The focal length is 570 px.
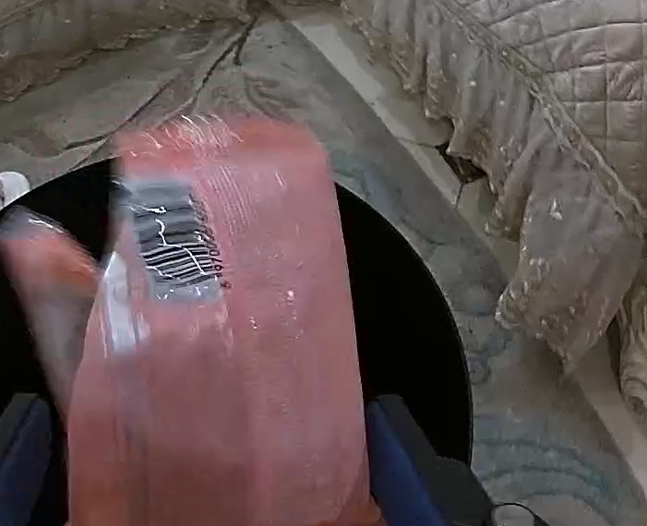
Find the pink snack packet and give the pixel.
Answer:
[231, 390]

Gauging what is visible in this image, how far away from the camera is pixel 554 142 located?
500 millimetres

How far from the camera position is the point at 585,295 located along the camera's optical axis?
1.739ft

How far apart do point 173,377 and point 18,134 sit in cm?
99.8

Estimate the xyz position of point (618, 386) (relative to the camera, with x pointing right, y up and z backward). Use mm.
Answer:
(363, -143, -611)

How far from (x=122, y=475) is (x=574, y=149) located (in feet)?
1.602

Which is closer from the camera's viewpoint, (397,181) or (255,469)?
(255,469)

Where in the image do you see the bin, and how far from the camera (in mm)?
(415,307), 167 mm

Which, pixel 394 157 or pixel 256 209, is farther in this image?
pixel 394 157

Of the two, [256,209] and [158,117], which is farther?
[158,117]

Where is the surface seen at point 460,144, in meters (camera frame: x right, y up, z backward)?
(0.178, 0.148, -0.706)

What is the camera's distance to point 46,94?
959mm

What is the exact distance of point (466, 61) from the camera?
62.2 cm

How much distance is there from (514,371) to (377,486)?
578 millimetres

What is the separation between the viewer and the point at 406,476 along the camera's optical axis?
0.094 m

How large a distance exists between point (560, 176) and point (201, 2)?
778 mm

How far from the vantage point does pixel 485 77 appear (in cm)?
59.6

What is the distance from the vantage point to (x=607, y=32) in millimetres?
416

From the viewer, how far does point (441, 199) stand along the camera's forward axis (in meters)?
0.779
